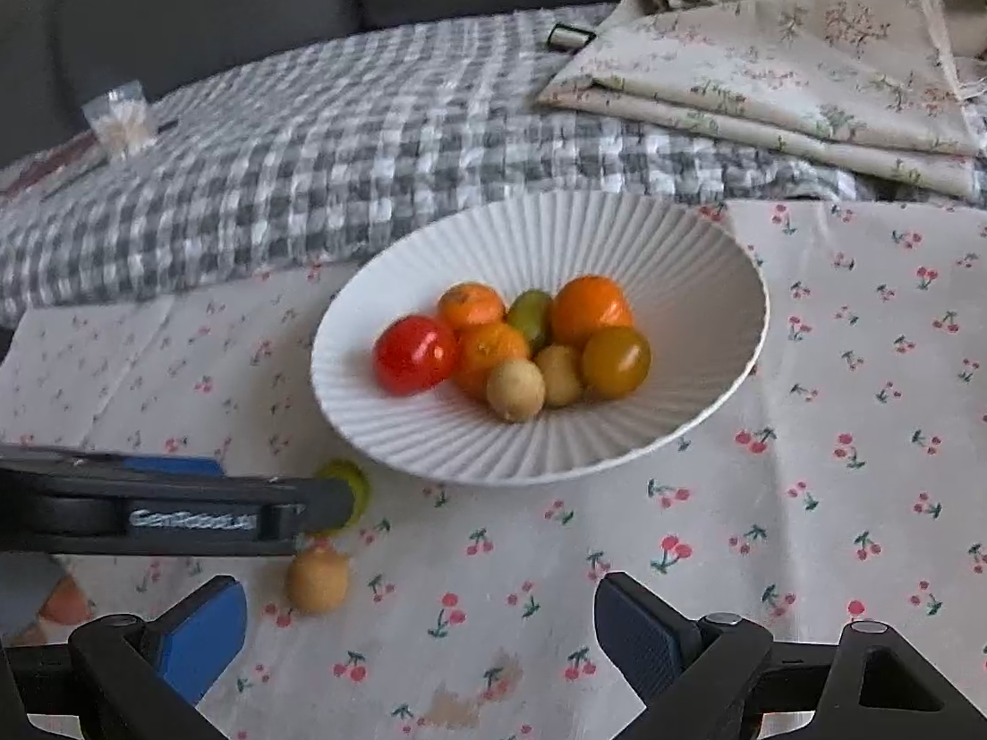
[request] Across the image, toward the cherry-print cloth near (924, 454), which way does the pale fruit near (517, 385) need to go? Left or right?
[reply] right
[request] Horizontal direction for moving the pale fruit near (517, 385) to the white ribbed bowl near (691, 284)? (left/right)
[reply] right
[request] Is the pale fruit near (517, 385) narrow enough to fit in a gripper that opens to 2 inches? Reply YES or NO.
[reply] YES
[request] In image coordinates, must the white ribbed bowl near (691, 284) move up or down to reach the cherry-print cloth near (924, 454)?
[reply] down
